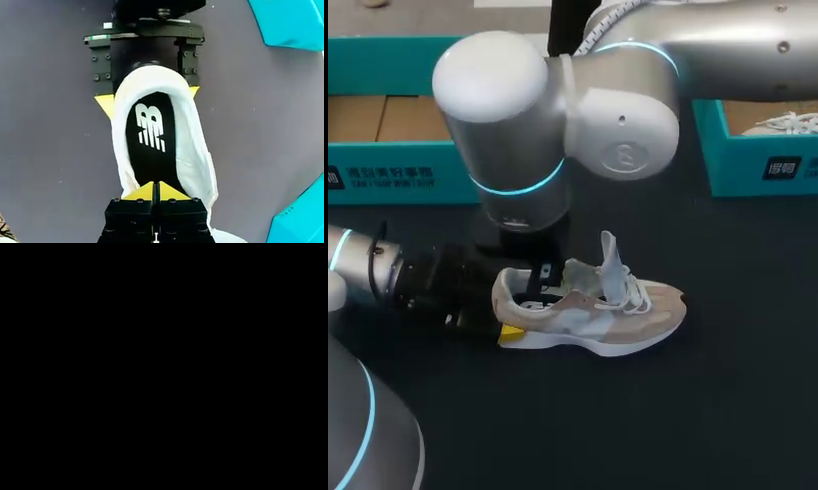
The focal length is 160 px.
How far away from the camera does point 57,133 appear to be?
0.669 ft

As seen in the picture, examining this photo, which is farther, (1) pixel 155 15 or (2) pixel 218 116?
(2) pixel 218 116

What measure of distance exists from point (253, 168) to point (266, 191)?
88 millimetres

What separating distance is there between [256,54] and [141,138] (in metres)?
0.251

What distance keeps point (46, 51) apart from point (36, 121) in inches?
4.36

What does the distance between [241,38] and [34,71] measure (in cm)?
34.8

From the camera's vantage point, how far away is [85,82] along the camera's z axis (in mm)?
205

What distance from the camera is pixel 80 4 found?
0.620 feet

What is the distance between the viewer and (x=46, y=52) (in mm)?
189

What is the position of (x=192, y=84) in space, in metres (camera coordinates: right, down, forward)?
(0.036, -0.044, 0.186)

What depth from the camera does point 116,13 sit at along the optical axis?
12.2 cm

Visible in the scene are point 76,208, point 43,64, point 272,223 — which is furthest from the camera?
point 272,223

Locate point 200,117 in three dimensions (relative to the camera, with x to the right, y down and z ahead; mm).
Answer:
(57, -6, 237)

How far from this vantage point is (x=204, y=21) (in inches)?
8.86

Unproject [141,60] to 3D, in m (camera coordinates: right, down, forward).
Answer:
(-0.029, -0.084, 0.215)

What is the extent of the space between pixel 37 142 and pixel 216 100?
285 mm

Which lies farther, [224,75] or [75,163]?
[224,75]

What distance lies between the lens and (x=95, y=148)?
8.49 inches

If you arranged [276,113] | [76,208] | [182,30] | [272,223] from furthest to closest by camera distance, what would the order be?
[272,223] > [276,113] > [76,208] > [182,30]

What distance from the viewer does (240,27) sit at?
23.6cm

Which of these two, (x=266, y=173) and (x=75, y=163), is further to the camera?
(x=266, y=173)

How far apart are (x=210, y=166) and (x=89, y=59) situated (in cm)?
20.5

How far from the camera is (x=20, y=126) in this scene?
0.625 ft
